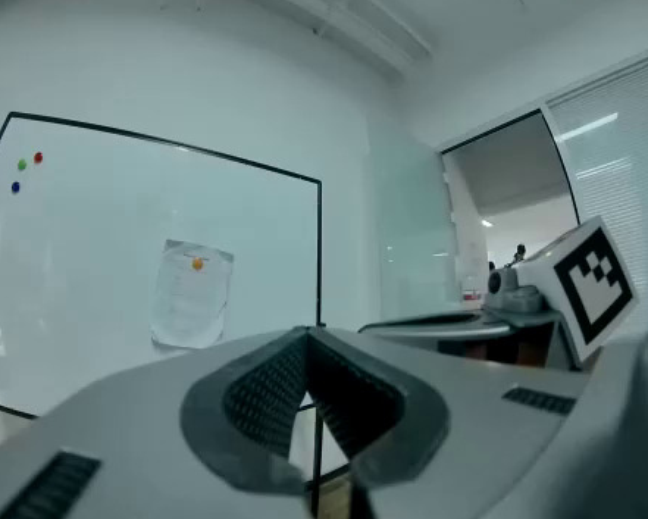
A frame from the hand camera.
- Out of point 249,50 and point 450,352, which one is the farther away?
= point 249,50
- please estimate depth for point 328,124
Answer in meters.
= 1.31
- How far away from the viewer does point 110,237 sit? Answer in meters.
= 0.44
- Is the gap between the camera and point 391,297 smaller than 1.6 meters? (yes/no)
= Yes
